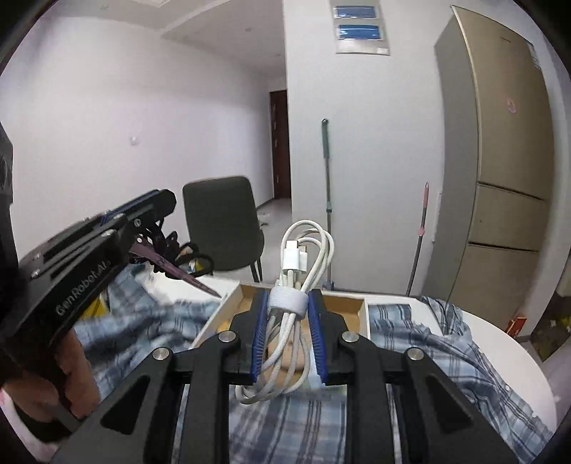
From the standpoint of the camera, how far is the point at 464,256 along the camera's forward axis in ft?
2.310

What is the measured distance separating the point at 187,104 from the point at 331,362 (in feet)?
8.484

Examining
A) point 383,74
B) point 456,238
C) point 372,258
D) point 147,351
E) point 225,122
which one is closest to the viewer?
point 147,351

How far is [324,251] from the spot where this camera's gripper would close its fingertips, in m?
0.040

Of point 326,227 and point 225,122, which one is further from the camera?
point 225,122

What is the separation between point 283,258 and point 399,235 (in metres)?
1.333

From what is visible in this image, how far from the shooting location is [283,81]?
3.371 meters

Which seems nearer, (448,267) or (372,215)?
(448,267)

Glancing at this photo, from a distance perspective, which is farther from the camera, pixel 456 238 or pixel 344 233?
pixel 344 233

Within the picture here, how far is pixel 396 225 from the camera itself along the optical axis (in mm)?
1235

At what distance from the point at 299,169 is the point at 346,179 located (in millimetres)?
300

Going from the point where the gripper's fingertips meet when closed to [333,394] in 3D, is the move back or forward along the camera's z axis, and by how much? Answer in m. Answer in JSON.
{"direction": "forward", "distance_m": 0.079}

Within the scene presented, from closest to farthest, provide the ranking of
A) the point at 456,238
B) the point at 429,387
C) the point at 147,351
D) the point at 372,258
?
the point at 429,387 < the point at 147,351 < the point at 456,238 < the point at 372,258

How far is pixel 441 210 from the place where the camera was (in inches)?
41.50

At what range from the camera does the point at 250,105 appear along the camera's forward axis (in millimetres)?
3075

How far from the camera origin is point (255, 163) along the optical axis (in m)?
3.550

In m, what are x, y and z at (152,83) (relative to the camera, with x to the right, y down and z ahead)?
(-1.216, -1.430, 1.372)

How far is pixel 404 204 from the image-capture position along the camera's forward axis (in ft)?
3.843

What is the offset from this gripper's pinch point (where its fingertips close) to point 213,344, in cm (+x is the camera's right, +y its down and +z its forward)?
(-2.7, 0.3, -5.7)

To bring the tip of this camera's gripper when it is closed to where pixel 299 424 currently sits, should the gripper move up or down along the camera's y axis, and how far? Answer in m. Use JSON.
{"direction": "down", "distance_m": 0.193}

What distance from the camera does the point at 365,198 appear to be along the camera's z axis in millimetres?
1250

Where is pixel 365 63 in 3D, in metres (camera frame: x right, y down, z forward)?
(0.479, -1.028, 0.916)

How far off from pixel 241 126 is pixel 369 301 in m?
3.222

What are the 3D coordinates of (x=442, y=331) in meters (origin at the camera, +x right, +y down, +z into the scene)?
(0.293, 0.171, 0.301)

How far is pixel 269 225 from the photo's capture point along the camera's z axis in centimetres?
311.7

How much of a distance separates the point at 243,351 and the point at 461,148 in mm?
1148

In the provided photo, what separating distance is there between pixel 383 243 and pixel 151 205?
1383mm
